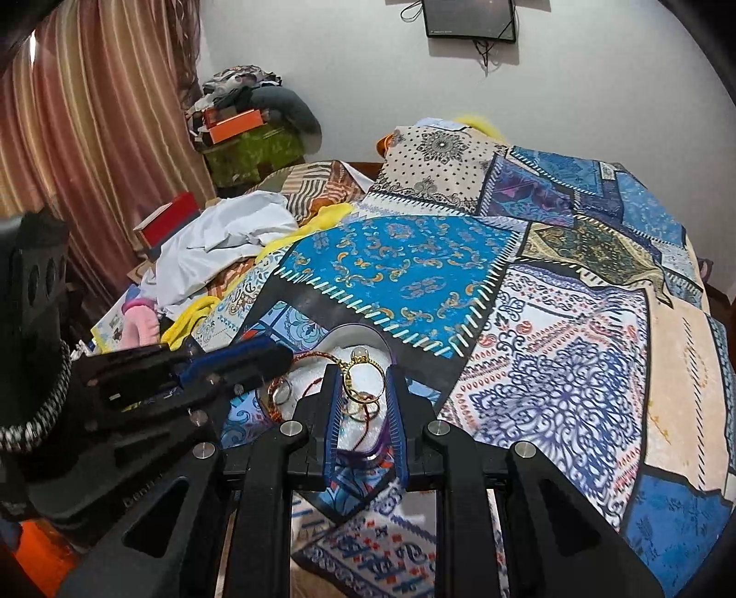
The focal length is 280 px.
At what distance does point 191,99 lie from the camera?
129.9 centimetres

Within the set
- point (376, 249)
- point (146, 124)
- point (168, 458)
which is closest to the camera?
point (168, 458)

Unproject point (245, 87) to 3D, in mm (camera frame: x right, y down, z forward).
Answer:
(-593, -1138, 1081)

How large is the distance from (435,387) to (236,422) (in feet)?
0.519

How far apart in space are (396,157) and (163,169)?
1.492 m

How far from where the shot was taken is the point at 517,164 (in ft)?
1.616

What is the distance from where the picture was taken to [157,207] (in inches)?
51.82

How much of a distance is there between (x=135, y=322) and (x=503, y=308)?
686 mm

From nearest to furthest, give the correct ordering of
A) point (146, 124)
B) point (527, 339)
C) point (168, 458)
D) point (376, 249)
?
1. point (168, 458)
2. point (527, 339)
3. point (376, 249)
4. point (146, 124)

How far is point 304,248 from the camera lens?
321 mm

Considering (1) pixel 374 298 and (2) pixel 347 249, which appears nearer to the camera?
(1) pixel 374 298

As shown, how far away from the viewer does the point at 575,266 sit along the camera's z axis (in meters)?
0.248

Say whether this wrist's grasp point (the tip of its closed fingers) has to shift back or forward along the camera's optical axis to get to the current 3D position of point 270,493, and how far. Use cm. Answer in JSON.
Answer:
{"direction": "back", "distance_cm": 7.6}

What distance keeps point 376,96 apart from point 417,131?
37.52 inches

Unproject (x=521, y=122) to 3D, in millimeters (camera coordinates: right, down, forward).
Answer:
(754, -841, 949)

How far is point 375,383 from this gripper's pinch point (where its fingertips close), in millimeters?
60

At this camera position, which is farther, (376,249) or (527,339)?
(376,249)

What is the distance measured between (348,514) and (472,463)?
4.61 inches

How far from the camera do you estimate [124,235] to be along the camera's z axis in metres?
1.159

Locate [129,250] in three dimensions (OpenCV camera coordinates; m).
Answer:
(-1.294, -0.308, 1.200)

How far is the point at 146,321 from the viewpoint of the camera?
502 mm

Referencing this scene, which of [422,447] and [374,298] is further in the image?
[374,298]

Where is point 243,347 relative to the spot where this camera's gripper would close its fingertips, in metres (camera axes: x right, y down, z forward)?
(-0.065, -0.013, 0.018)

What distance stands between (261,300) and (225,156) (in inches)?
56.05

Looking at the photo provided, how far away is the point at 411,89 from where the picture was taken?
3.552 feet

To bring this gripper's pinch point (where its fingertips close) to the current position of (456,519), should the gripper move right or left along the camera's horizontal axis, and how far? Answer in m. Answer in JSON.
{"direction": "right", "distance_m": 0.020}

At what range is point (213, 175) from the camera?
1437mm
